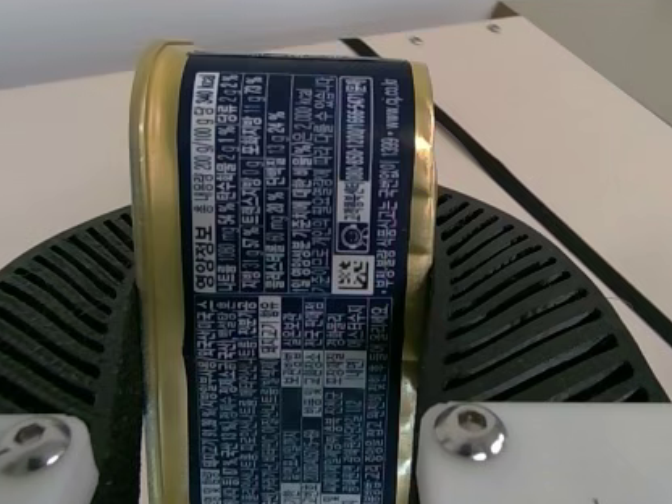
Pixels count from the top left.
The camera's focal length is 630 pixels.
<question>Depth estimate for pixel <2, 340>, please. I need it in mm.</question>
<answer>88 millimetres</answer>
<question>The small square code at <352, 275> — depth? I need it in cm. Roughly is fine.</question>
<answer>10 centimetres</answer>
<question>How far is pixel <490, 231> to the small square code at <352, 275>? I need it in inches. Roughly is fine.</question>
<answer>1 inch</answer>
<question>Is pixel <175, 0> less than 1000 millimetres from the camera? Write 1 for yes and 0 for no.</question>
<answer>1</answer>
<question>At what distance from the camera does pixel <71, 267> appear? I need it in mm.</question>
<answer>104 millimetres</answer>
